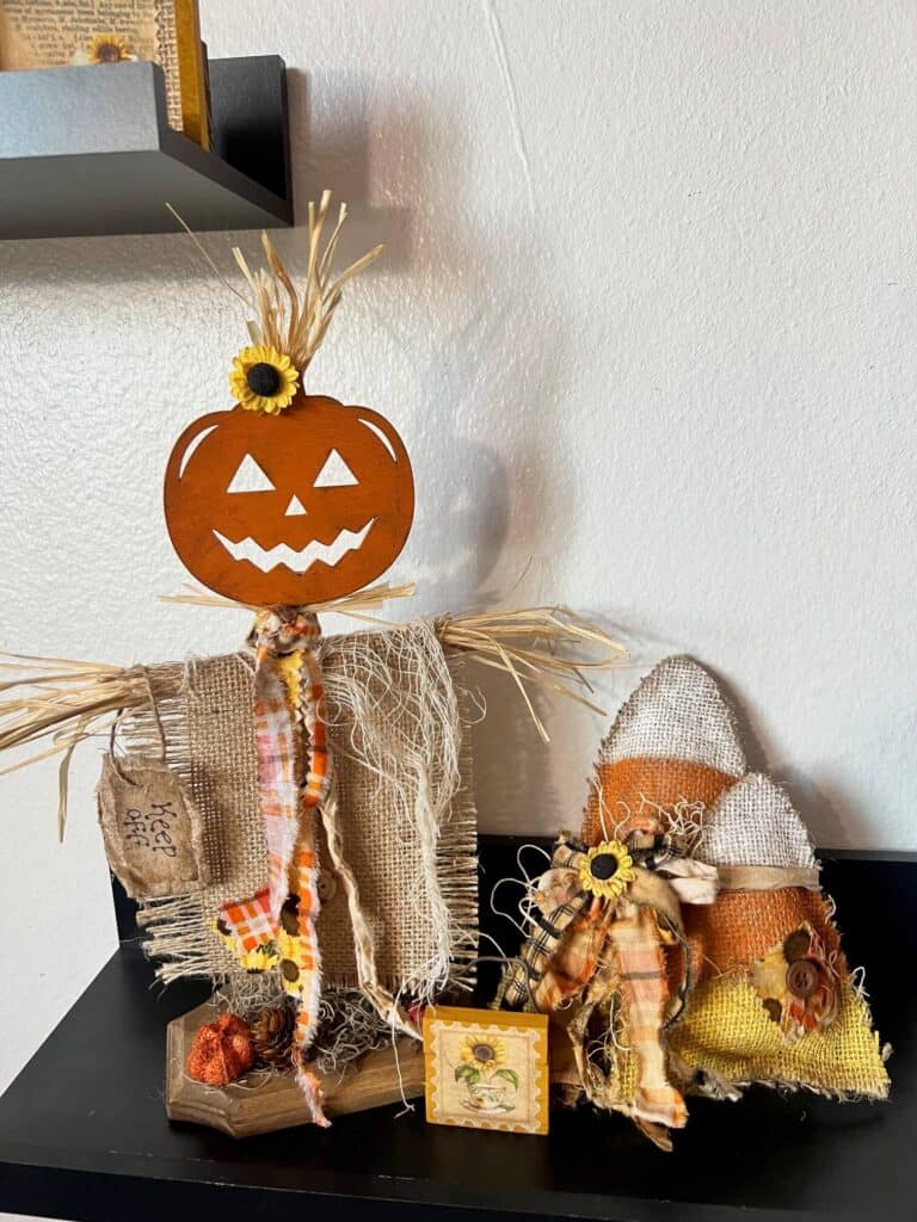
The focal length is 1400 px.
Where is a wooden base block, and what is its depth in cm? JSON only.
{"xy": [277, 1087], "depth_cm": 54.4}
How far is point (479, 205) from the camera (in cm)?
57.7
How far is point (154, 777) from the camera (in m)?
0.534
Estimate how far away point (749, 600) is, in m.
0.602
